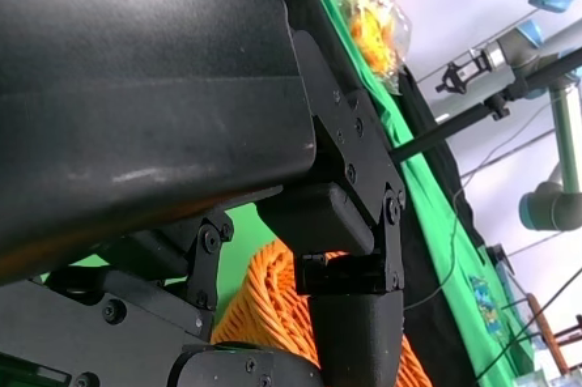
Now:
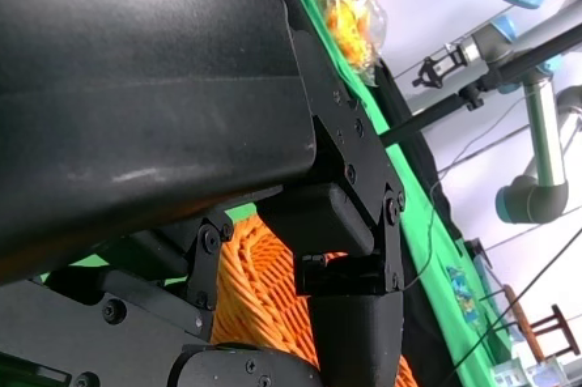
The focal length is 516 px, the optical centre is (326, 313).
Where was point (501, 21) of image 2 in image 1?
[527, 25]
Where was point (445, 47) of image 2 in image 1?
[469, 52]
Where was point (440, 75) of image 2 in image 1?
[463, 80]
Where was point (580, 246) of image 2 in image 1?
out of view
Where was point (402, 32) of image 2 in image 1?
[425, 37]
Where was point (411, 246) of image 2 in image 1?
[433, 256]
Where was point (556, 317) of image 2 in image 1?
[580, 327]
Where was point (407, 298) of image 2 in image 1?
[429, 309]
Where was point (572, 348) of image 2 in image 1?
out of view
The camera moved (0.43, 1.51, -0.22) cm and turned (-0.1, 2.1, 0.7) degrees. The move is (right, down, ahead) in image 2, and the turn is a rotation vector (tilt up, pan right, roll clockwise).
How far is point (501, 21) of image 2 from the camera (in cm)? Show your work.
Same point in image 1: (527, 25)
Lens distortion: small
Corrected for the turn = (527, 25) rotated by (0.1, -2.1, -0.7) degrees = (502, 25)
Disparity in y = 25 − 21 = 4 px, too small to triangulate
Estimated depth ≈ 122.6 cm
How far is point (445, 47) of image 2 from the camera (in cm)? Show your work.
Same point in image 1: (469, 52)
Lens distortion: small
Corrected for the turn = (469, 52) rotated by (0.1, -2.1, -0.7) degrees = (446, 52)
Disparity in y = 52 − 47 = 5 px, too small to triangulate
Estimated depth ≈ 128.2 cm
